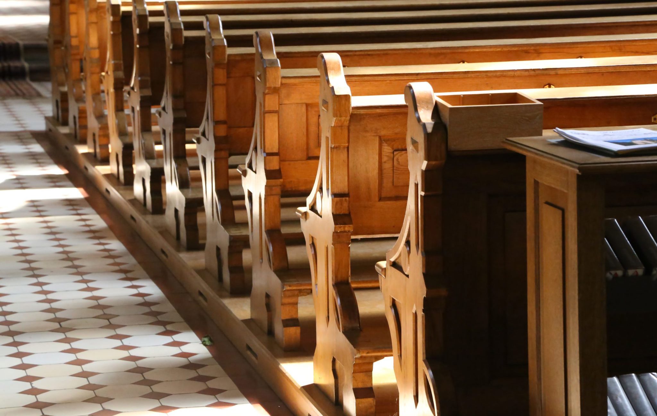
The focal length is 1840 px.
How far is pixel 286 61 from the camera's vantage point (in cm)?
841

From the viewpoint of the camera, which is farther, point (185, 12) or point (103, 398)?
point (185, 12)

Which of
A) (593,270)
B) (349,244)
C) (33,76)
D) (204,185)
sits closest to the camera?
(593,270)

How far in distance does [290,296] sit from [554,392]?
119 inches

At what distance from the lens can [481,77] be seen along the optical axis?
707cm

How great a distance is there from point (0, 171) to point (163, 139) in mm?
5568

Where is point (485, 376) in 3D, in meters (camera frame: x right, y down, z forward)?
(0.43, 0.46, 5.06)

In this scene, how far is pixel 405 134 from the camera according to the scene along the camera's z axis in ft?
19.9

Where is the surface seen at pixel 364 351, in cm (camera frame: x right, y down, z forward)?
(11, 45, 579)

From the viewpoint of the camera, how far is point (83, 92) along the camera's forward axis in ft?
53.2

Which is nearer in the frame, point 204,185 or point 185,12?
point 204,185

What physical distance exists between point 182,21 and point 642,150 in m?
7.30

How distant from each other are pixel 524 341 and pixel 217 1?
7.96 meters

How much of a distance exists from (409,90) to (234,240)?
3765 millimetres

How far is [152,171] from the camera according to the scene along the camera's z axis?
11.2 metres

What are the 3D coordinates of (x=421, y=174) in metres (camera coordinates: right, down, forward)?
(0.24, -0.09, 4.72)

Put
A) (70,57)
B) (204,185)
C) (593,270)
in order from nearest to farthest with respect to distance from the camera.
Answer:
(593,270)
(204,185)
(70,57)

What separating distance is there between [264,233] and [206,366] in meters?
0.69

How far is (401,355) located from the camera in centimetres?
534

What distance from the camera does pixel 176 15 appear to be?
9.32 m

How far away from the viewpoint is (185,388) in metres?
7.18

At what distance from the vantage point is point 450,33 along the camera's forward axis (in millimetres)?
9977
